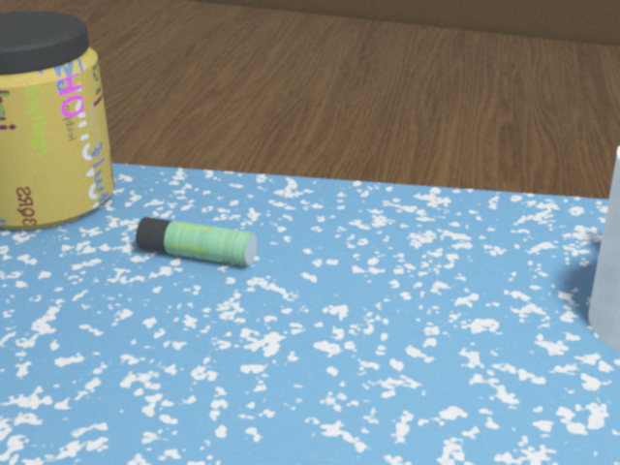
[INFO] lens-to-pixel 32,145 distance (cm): 46.3
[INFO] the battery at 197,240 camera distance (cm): 45.0
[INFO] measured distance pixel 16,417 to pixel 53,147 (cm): 17.4
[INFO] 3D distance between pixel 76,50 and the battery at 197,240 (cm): 12.8
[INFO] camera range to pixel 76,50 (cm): 46.6
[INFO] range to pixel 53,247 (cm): 47.4
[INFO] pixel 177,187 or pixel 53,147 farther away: pixel 177,187
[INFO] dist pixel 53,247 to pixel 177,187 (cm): 9.7
